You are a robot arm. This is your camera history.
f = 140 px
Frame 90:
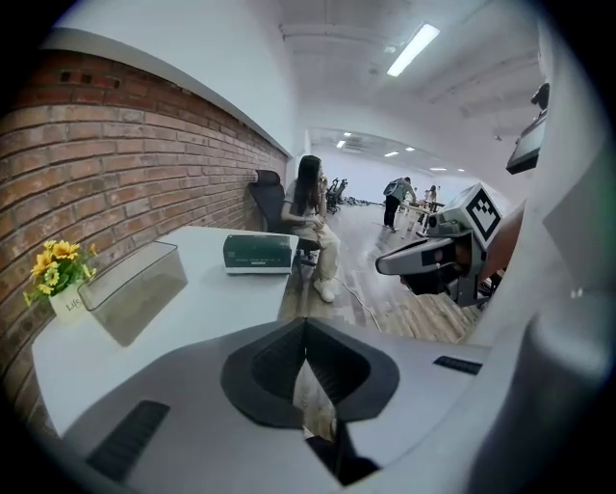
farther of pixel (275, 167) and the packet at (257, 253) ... pixel (275, 167)
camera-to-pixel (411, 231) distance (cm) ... 372.9
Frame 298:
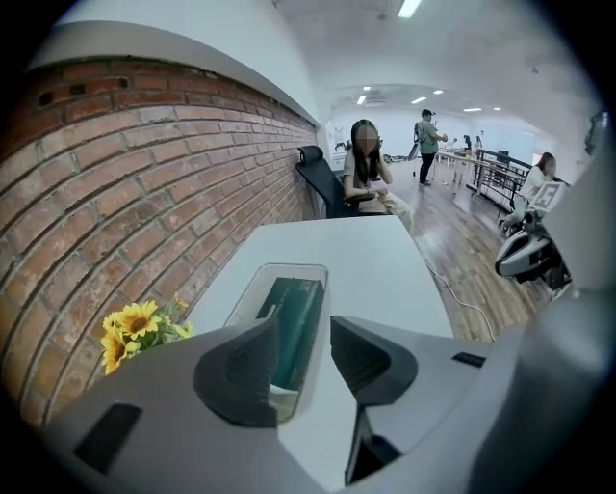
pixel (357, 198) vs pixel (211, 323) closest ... pixel (211, 323)
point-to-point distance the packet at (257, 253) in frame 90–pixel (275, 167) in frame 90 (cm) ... 226.4
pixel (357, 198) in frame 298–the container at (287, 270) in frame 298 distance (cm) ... 85.5
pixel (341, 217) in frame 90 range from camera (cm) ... 422.6
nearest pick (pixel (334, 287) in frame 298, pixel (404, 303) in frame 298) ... pixel (404, 303) in frame 298
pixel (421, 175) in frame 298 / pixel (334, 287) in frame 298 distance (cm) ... 444.5
